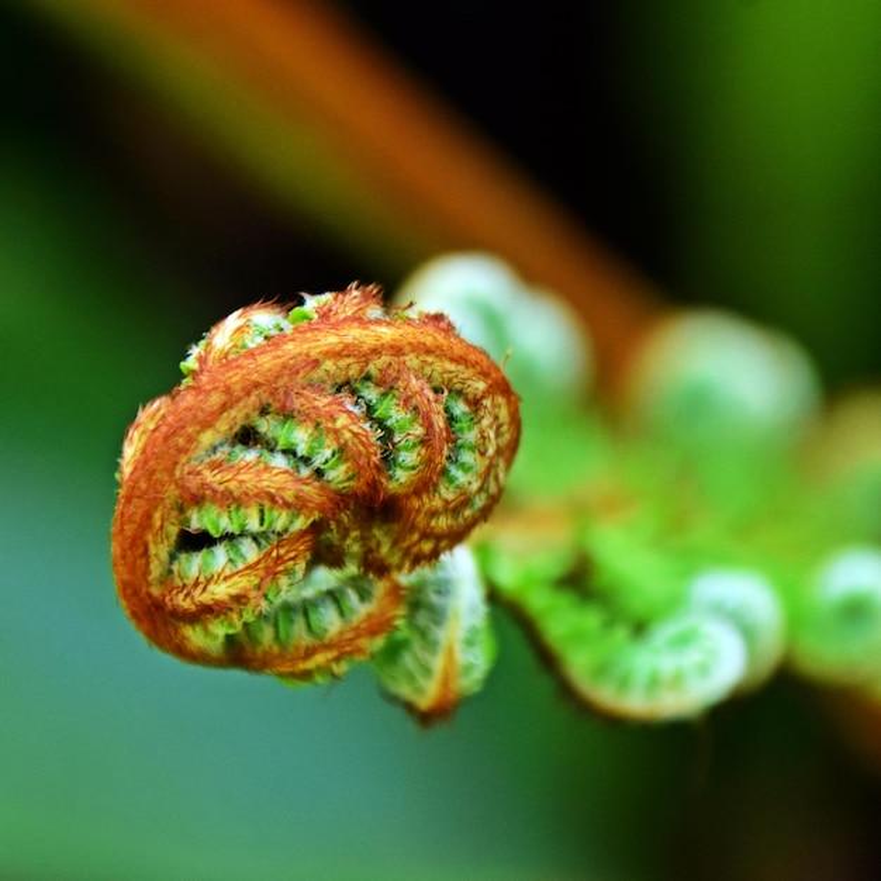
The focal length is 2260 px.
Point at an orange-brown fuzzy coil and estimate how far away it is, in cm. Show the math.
Pixel: (304, 480)
Opposite edges: (135, 624), (465, 342)
Size in the image = sqrt((465 - 135)**2 + (624 - 342)**2) = 434 px
True size ~ 2.0 cm
Distance = focal length * true size / size in the image = 2260 * 2.0 / 434 = 10.4 cm
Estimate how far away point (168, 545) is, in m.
0.106
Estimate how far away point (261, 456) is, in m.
0.106
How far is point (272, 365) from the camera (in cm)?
10.5
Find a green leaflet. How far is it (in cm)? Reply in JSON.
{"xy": [439, 638], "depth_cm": 11.5}
